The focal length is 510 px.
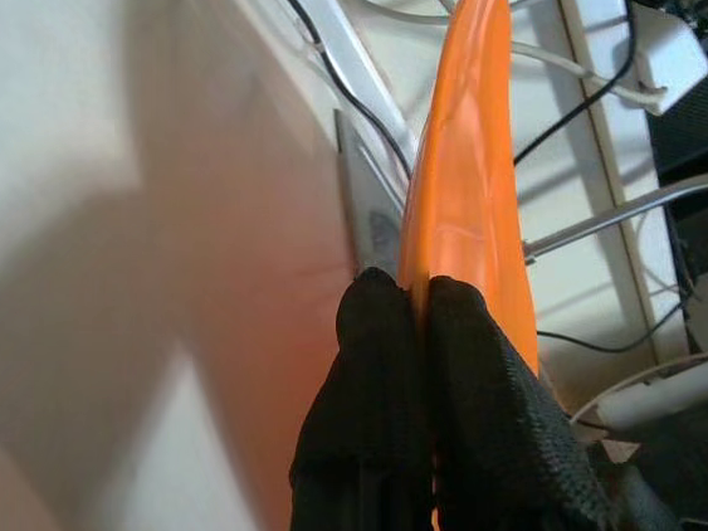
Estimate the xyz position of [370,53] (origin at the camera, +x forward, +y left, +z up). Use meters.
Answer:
(0.445, -0.014, 0.187)

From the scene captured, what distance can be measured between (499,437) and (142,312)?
7.1 cm

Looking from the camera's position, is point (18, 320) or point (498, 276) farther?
point (498, 276)

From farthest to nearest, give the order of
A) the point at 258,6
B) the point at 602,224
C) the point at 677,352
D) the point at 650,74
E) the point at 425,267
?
1. the point at 677,352
2. the point at 602,224
3. the point at 650,74
4. the point at 258,6
5. the point at 425,267

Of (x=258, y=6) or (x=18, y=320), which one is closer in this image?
(x=18, y=320)

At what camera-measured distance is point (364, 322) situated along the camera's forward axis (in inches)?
3.03

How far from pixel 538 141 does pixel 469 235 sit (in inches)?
10.83

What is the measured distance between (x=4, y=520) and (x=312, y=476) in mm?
38

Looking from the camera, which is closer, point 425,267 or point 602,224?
point 425,267

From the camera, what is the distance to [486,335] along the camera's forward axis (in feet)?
0.25

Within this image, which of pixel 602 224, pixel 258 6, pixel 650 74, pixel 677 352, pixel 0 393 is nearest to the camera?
pixel 0 393

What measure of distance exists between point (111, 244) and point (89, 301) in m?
0.01

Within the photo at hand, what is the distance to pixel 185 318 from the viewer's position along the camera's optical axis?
0.11 metres

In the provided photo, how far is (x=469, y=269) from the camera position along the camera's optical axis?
191mm

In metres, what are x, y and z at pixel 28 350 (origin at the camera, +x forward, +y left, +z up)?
(0.074, 0.047, -0.012)

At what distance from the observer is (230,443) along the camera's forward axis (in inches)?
4.08

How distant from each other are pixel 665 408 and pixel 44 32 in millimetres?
751

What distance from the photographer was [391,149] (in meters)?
0.49

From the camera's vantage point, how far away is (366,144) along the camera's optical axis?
44.5 centimetres

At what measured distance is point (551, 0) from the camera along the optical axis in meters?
0.43

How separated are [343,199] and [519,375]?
0.799ft

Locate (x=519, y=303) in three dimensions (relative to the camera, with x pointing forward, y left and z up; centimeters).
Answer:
(23.6, -7.7, -1.8)

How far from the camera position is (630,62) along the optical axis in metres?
0.37
